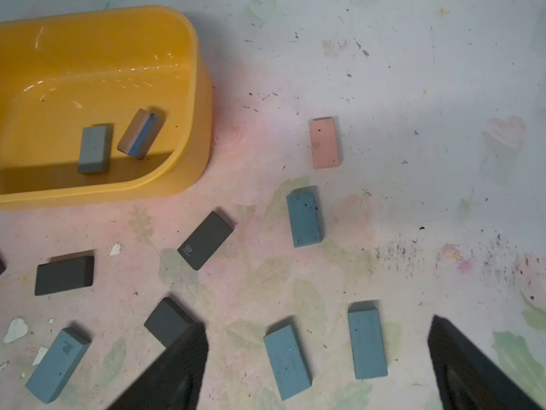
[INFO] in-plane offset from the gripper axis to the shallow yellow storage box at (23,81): Left 0.32 m, up 0.04 m
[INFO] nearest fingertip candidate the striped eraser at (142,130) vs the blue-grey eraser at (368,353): The blue-grey eraser
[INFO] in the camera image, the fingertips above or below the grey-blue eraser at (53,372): Above
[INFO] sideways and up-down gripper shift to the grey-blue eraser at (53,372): Left 0.21 m, down 0.14 m
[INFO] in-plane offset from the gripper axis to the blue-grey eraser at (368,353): Right 0.04 m, down 0.12 m
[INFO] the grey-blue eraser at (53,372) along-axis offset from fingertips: 0.07 m
